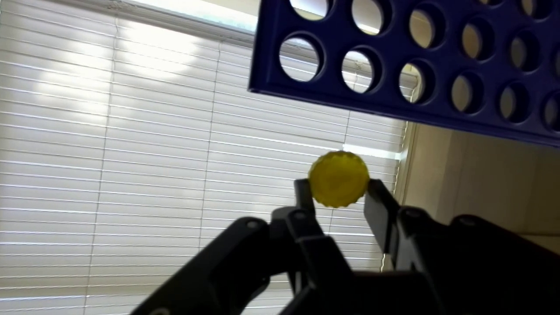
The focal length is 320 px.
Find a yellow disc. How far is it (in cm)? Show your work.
Pixel: (339, 175)
Edge pixels: (310, 185), (368, 172)
Size in pixels = sqrt((368 - 310)**2 + (185 - 172)**2) = 59 px
Actual size ~ 2.9 cm
Distance = focal length * actual size / size in pixels = 320 * 2.9 / 59 = 15.7 cm
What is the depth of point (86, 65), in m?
0.606
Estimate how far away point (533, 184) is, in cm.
100.4
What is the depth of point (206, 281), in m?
0.090
